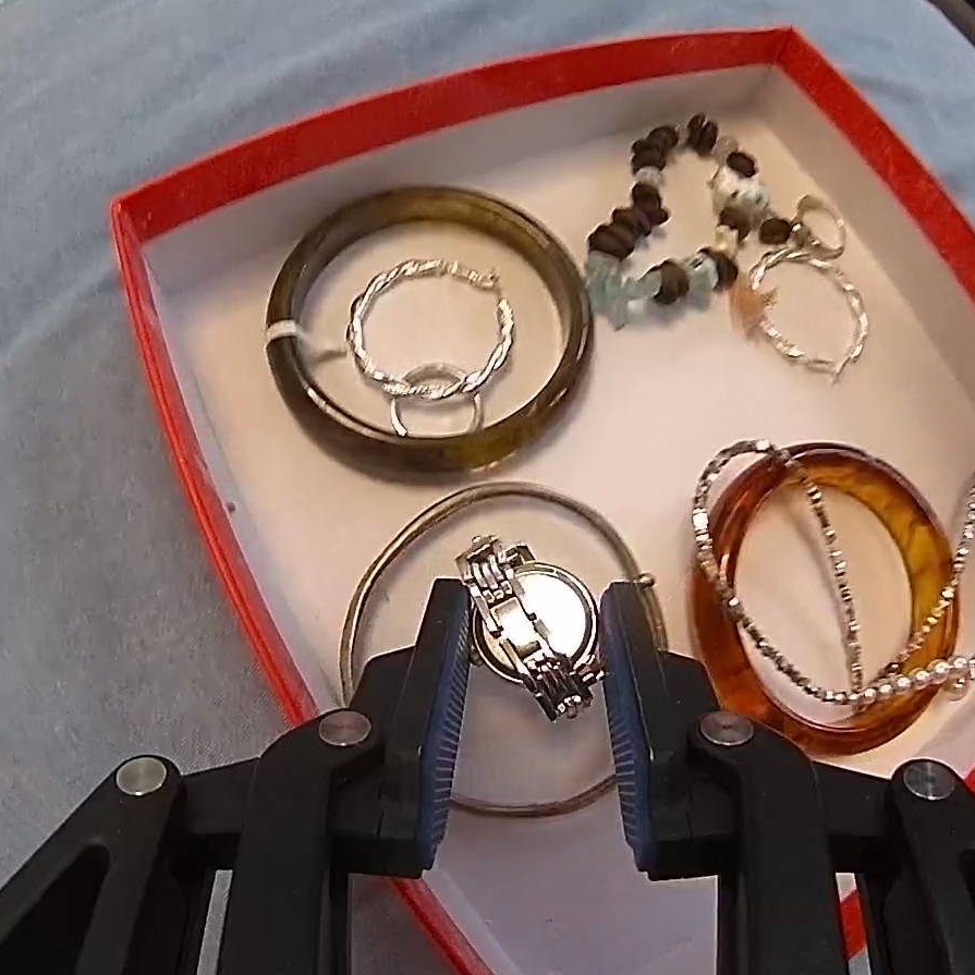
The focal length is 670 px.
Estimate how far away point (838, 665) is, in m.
0.143
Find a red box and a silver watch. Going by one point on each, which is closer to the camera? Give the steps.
Red box: pixel (455, 106), depth ≈ 15.0 cm
Silver watch: pixel (537, 629), depth ≈ 12.9 cm
Compare the depths: 12.9 < 15.0
Answer: silver watch
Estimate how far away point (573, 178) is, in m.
0.180
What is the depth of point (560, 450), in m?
0.152
